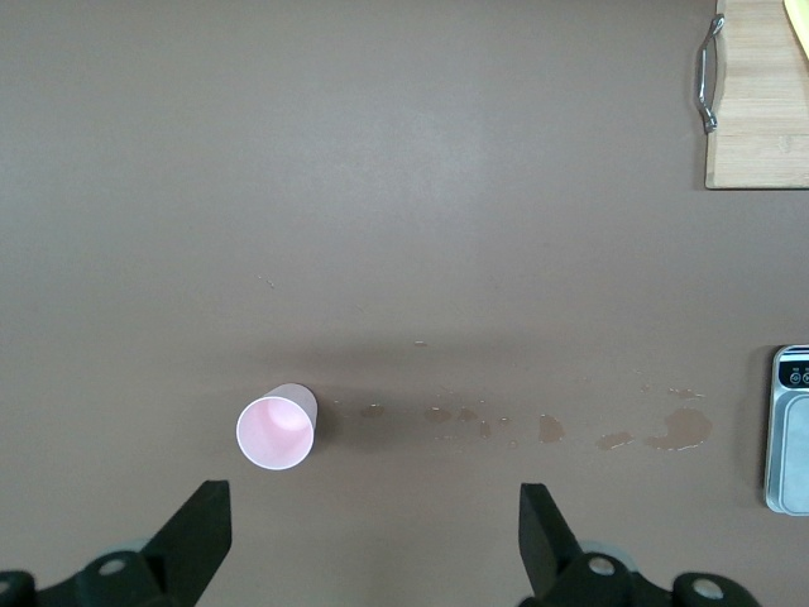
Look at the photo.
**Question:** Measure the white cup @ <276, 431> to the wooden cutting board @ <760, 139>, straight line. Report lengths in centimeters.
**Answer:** 62.2cm

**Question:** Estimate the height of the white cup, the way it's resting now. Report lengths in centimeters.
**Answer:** 7.5cm

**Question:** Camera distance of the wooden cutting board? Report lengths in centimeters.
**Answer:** 52.7cm

